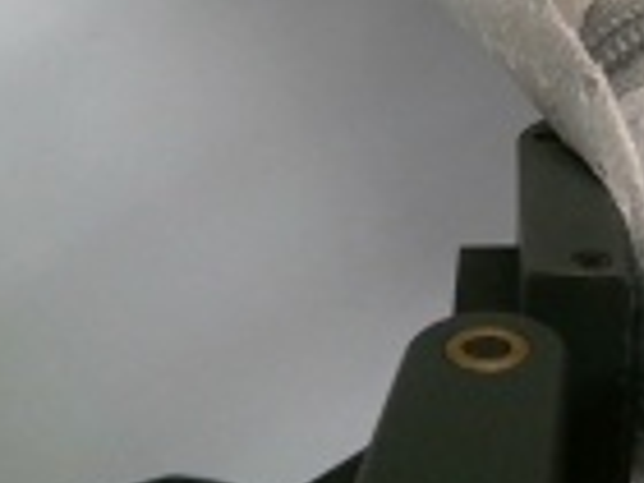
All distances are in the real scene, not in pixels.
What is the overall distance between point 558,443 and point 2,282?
175 millimetres

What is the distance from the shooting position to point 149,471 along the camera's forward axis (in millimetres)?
207

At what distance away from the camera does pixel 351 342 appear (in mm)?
221

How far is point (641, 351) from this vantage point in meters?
0.089

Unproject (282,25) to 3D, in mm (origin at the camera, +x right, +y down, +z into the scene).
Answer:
(-9, -55, 257)

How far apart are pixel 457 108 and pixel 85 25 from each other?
0.301ft

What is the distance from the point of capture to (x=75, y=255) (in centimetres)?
22.6

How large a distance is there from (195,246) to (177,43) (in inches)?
2.16

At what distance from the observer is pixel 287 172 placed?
23.8 cm

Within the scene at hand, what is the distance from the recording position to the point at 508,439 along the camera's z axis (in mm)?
66

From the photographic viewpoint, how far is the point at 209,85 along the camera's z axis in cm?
24.7

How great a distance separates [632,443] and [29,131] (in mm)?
180

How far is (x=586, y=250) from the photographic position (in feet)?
0.280

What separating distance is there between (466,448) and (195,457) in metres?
0.150

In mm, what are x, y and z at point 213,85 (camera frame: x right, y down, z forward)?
(-25, -38, 247)

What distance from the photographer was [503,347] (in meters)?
0.078

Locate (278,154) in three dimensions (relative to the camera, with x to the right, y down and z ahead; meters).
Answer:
(-0.009, -0.021, 0.240)

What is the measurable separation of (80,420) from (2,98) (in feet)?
0.256
